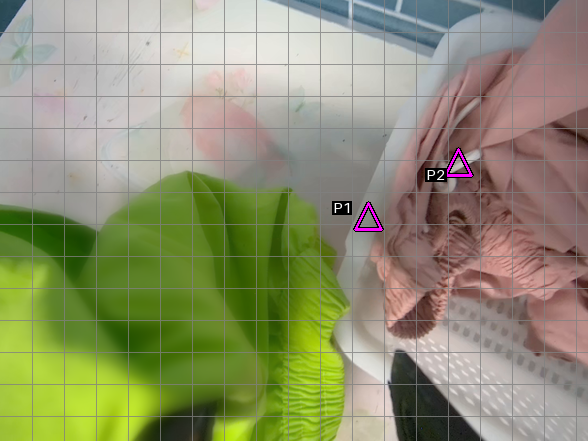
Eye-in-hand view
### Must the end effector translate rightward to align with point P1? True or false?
True

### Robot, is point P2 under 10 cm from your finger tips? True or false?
False

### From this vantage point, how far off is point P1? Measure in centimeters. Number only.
19.1

